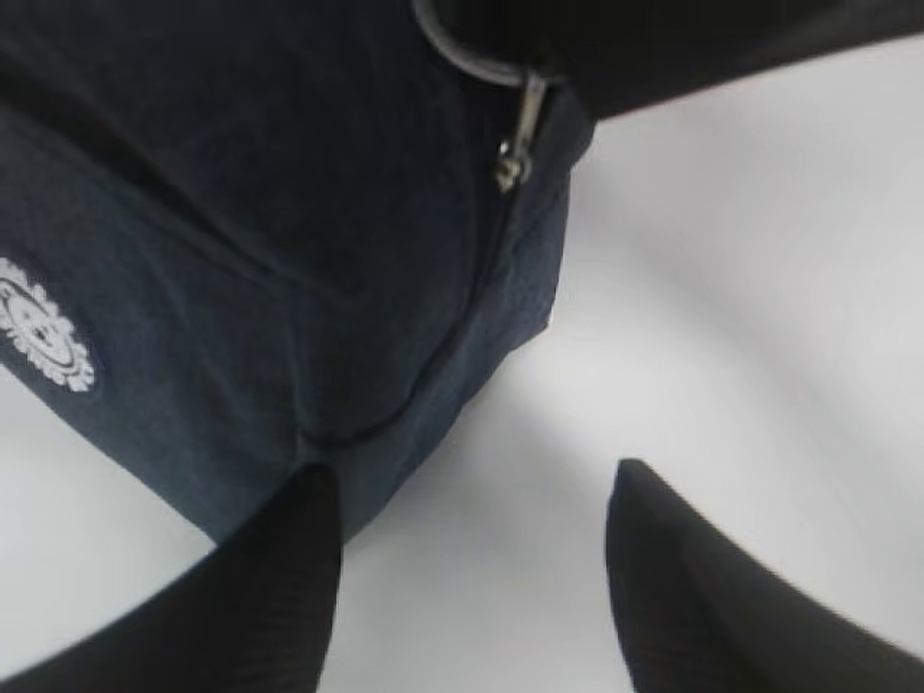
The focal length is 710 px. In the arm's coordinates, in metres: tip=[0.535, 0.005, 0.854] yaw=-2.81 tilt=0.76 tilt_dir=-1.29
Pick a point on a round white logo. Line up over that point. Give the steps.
Round white logo: pixel (42, 345)
Spot straight below the gripper: (458, 566)
Gap right in the picture ~ -0.089 m
Gap up in the picture ~ 0.038 m
Picture right, in the arm's axes = (cos(yaw), sin(yaw)) = (cos(-2.81), sin(-2.81)) = (-0.946, -0.326)
Picture up, in the arm's axes = (-sin(yaw), cos(yaw)) = (0.326, -0.946)
Move = gap right * picture right + gap up * picture up = -0.089 * (-0.946, -0.326) + 0.038 * (0.326, -0.946) = (0.097, -0.007) m
New position = tip + move = (0.535, 0.005) + (0.097, -0.007) = (0.632, -0.002) m
Length of the move = sqrt(0.097**2 + (-0.007)**2) = 0.097 m
Already lined up (within 0.02 m)? 0.097 >= 0.02, so no
